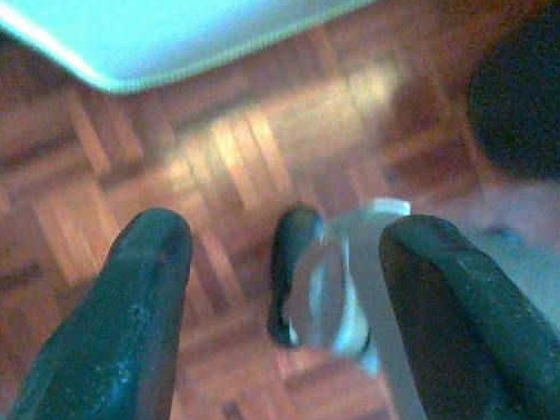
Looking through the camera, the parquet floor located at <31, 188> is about 0.601 m away.
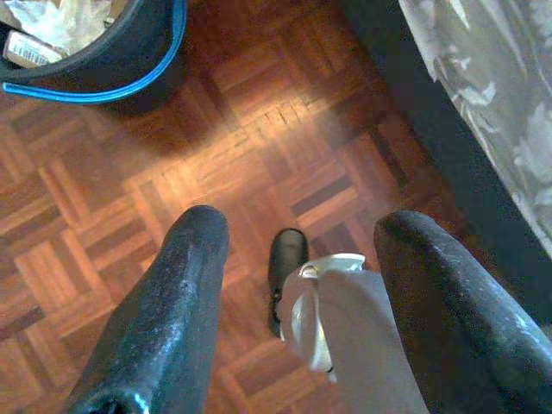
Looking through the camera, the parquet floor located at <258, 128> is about 0.650 m away.
